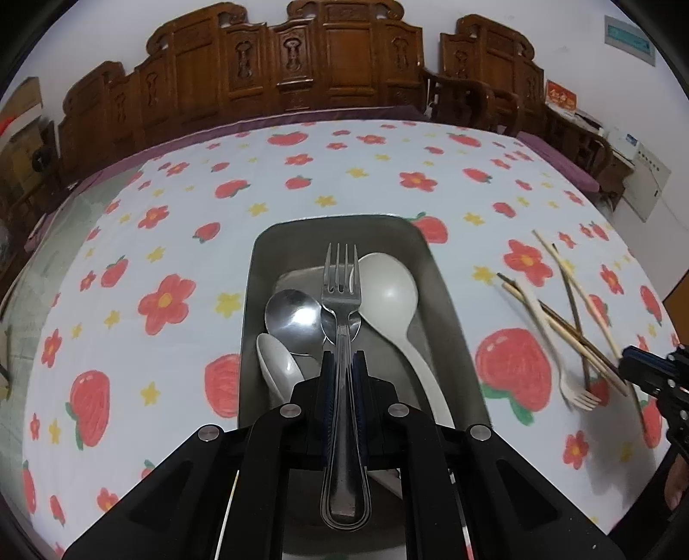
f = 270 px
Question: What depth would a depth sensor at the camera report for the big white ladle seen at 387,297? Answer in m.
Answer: 0.189

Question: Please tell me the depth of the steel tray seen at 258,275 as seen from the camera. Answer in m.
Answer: 0.177

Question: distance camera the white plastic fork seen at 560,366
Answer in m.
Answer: 0.170

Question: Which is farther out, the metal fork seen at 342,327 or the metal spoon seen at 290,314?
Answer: metal spoon

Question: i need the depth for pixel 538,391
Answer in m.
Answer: 0.160

